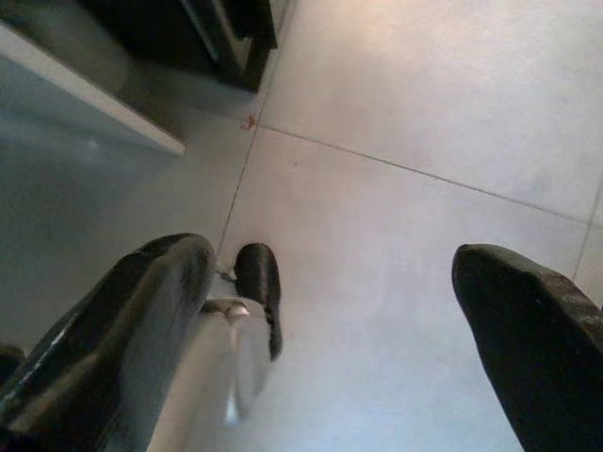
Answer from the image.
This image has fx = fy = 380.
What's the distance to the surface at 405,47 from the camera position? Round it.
It's 61 centimetres away.
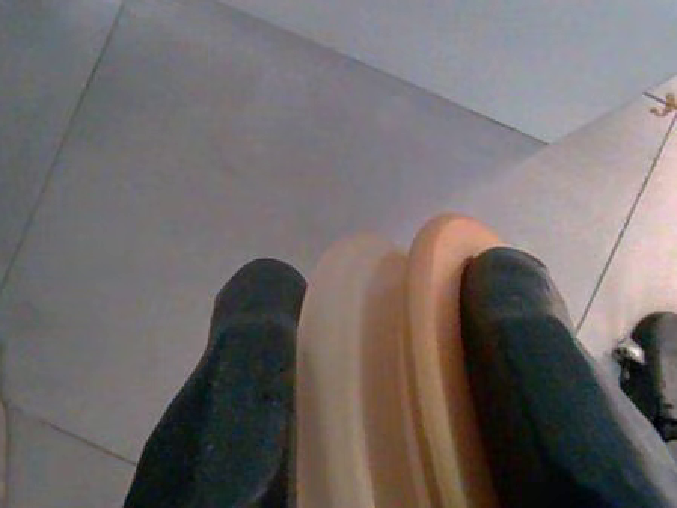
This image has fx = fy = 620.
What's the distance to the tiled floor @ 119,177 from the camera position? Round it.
It's 65 centimetres away.
